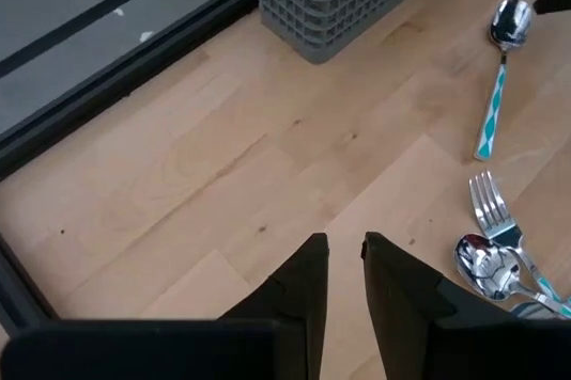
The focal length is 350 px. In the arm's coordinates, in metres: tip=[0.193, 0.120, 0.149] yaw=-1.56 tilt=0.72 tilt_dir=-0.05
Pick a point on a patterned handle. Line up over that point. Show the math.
Patterned handle: at (487, 138)
Where the gripper would land: (321, 293)
Error right in the image: about 0.146 m
Error up in the image: about 0.130 m
Image right, in the arm's axes = (cos(yaw), sin(yaw)) = (cos(-1.56), sin(-1.56)) = (0.011, -1.000)
Image up, in the arm's axes = (-sin(yaw), cos(yaw)) = (1.000, 0.011)
Move = error right * image right + error up * image up = 0.146 * (0.011, -1.000) + 0.130 * (1.000, 0.011) = (0.132, -0.145) m
Goal = tip + move = (0.193, 0.120) + (0.132, -0.145) = (0.325, -0.025) m
Length of the move = sqrt(0.132^2 + (-0.145)^2) = 0.196 m
Lined up before moving (within 0.02 m)? 0.196 >= 0.02, so no
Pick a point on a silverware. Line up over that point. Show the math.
Silverware: at (498, 225)
Where the gripper would land: (321, 293)
Error right in the image: about 0.141 m
Error up in the image: about 0.050 m
Image right, in the arm's axes = (cos(yaw), sin(yaw)) = (cos(-1.56), sin(-1.56)) = (0.011, -1.000)
Image up, in the arm's axes = (-sin(yaw), cos(yaw)) = (1.000, 0.011)
Move = error right * image right + error up * image up = 0.141 * (0.011, -1.000) + 0.050 * (1.000, 0.011) = (0.052, -0.140) m
Goal = tip + move = (0.193, 0.120) + (0.052, -0.140) = (0.245, -0.020) m
Length of the move = sqrt(0.052^2 + (-0.140)^2) = 0.149 m
Lined up before moving (within 0.02 m)? 0.149 >= 0.02, so no
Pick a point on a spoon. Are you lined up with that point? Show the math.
Spoon: at (512, 17)
Where the gripper would land: (321, 293)
Error right in the image: about 0.185 m
Error up in the image: about 0.252 m
Image right, in the arm's axes = (cos(yaw), sin(yaw)) = (cos(-1.56), sin(-1.56)) = (0.011, -1.000)
Image up, in the arm's axes = (-sin(yaw), cos(yaw)) = (1.000, 0.011)
Move = error right * image right + error up * image up = 0.185 * (0.011, -1.000) + 0.252 * (1.000, 0.011) = (0.254, -0.182) m
Goal = tip + move = (0.193, 0.120) + (0.254, -0.182) = (0.447, -0.062) m
Length of the move = sqrt(0.254^2 + (-0.182)^2) = 0.312 m
Lined up (within 0.02 m)? 0.312 >= 0.02, so no
